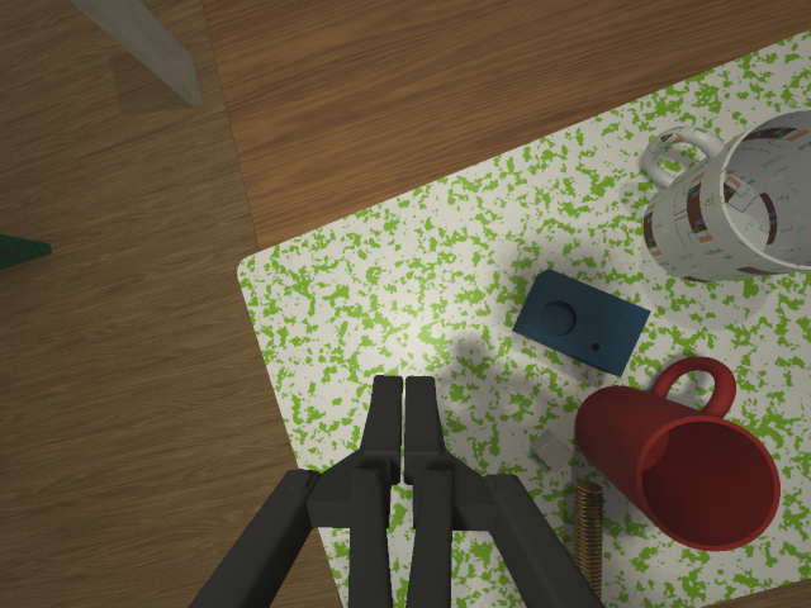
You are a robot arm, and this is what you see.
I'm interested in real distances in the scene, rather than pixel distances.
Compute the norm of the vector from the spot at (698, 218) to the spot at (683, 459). 17.6 centimetres
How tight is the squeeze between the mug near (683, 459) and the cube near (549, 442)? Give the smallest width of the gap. 1.0 centimetres
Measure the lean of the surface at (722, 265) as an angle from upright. 2 degrees
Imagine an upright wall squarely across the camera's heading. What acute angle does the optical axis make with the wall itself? 7 degrees
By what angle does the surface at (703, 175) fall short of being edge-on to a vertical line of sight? 2 degrees
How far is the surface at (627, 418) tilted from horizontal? 90 degrees
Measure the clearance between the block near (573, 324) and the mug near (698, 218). 4.6 centimetres
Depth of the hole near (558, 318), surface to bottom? 0.7 centimetres
